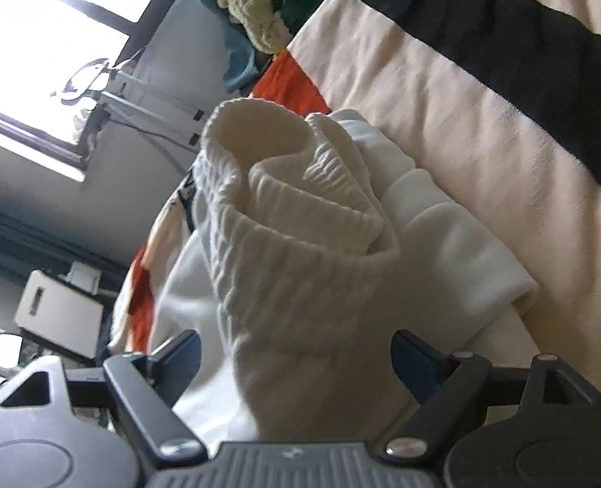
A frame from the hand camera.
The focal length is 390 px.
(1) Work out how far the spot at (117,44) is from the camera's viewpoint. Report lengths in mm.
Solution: I'd estimate 1534 millimetres.
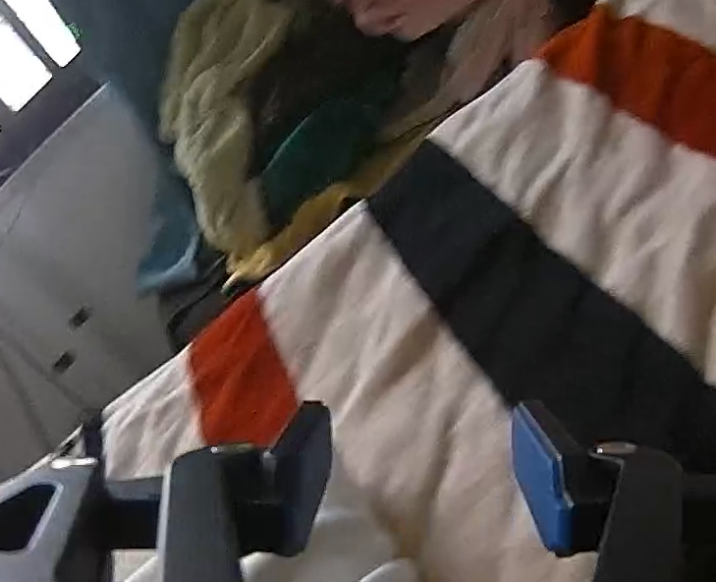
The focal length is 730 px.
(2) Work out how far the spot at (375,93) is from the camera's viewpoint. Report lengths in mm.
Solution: I'd estimate 1210 millimetres.
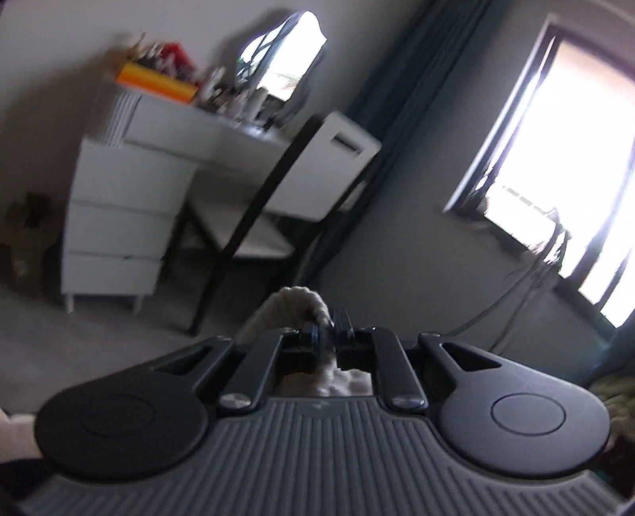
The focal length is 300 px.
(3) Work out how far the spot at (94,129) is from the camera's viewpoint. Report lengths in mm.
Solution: I'd estimate 638 millimetres.
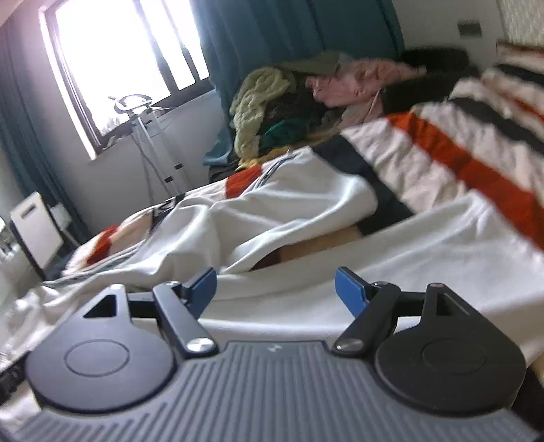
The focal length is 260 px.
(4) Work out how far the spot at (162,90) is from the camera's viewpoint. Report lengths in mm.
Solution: I'd estimate 1545 millimetres.
